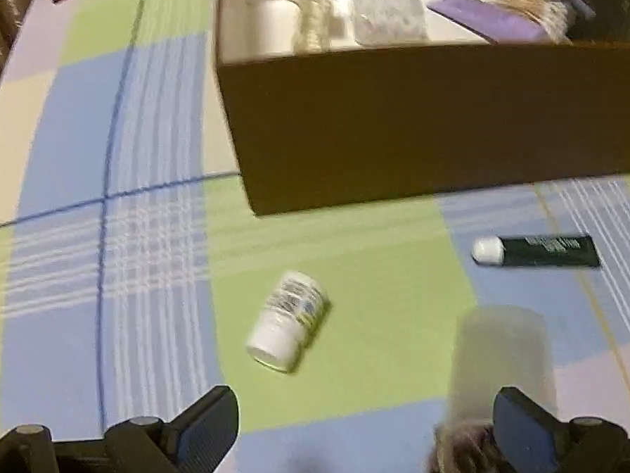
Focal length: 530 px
Is the 2 inches finger gap wide enough to fit the white pill bottle?
Options: No | Yes
Yes
Measured against the brown box at (483, 129), does the white pill bottle sit left or right in the frame?
Options: right | left
left
With respect to the white pill bottle, is the dark green tube on the right or the left as seen in the photo?
Options: right | left
right
In image coordinates, must the dark green tube move up or down to reach the brown box at (483, 129)?
Options: up | down
up
Which direction in the image, down or up, should the brown box at (483, 129) be moved toward the white pill bottle?
Options: down | up
down
